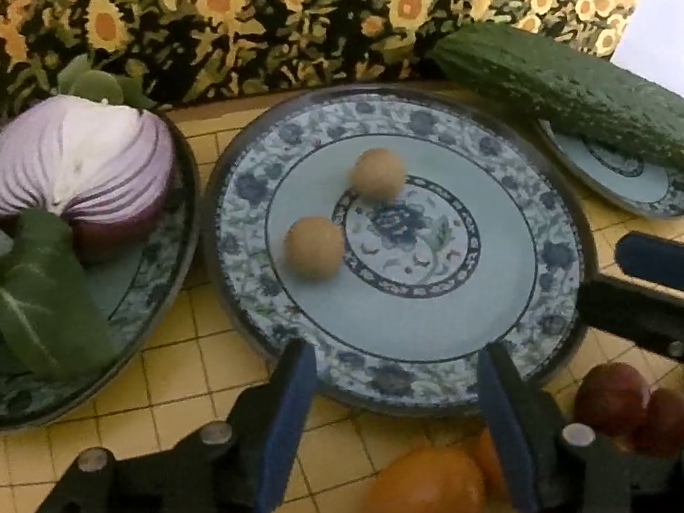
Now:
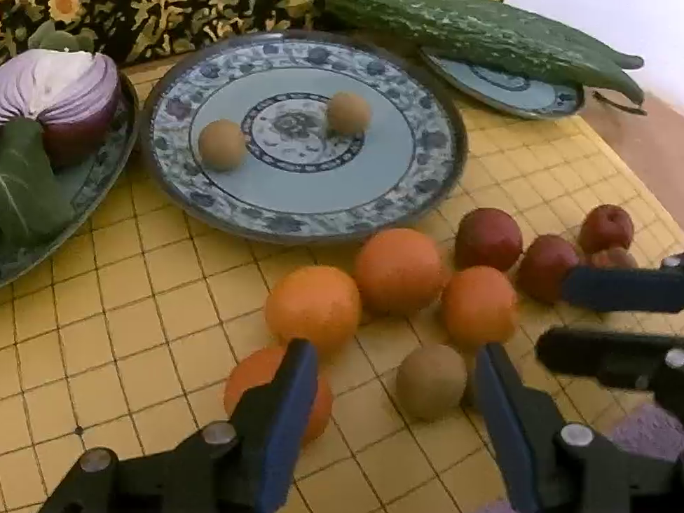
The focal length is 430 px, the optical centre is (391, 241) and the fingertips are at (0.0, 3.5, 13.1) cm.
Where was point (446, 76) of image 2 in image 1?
[563, 158]
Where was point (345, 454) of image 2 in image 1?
out of view
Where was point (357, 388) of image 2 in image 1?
out of view
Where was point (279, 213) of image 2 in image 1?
[385, 360]
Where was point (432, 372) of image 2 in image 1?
out of view
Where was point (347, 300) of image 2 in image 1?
[467, 489]
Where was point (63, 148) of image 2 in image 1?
[100, 248]
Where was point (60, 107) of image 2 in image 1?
[95, 196]
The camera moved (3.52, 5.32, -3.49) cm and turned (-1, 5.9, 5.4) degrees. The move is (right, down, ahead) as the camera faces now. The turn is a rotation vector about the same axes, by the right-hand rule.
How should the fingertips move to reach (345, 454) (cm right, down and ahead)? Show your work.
Match in image 1: out of view, so can't triangulate
Estimated depth ≈ 14.0 cm
Right of the camera ≈ -1.7 cm
Down from the camera ≈ 7.6 cm
From the fingertips = (right, down, depth) − fingertips = (-1.7, 7.6, 14.0) − (0.0, 3.5, 13.1) = (-1.7, 4.1, 0.9) cm
Would closing now pinch that exact spot? no
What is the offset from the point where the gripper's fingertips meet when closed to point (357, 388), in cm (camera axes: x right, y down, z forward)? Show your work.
Match in image 1: out of view, so can't triangulate
Estimated depth ≈ 15.6 cm
Right of the camera ≈ -1.3 cm
Down from the camera ≈ 5.6 cm
From the fingertips = (right, down, depth) − fingertips = (-1.3, 5.6, 15.6) − (0.0, 3.5, 13.1) = (-1.3, 2.1, 2.5) cm
Would closing now pinch that exact spot? no
